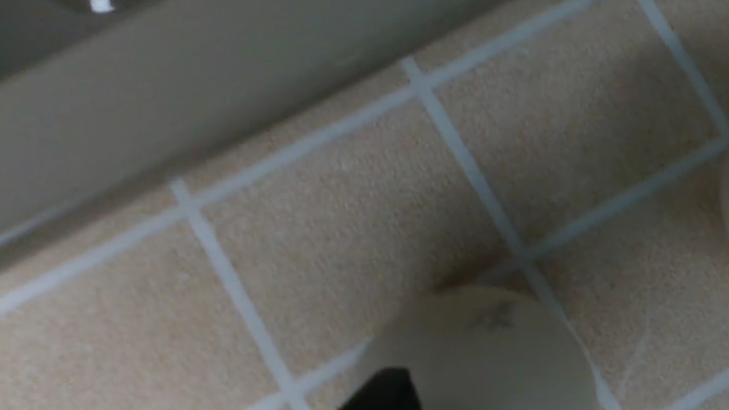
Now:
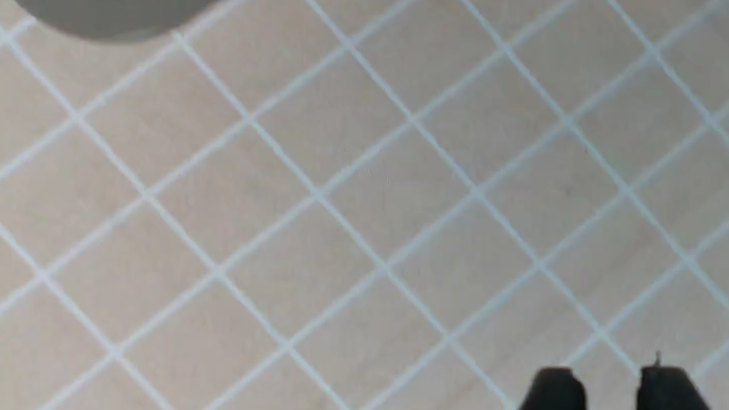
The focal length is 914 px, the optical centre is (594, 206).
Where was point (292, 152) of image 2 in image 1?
out of view
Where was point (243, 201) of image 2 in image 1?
out of view
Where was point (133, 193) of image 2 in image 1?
out of view
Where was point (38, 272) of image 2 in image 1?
out of view
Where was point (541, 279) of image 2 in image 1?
out of view
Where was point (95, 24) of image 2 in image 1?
out of view
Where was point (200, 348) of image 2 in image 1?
out of view
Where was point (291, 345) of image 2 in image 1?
out of view
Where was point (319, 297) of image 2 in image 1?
out of view
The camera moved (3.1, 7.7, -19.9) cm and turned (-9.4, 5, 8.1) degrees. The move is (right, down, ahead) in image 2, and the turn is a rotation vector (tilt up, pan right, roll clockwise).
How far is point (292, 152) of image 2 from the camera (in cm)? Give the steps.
Same point in image 1: out of view, so can't triangulate
Estimated depth: about 35.3 cm
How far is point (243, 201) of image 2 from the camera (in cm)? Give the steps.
Same point in image 1: out of view, so can't triangulate
Estimated depth: about 34.9 cm
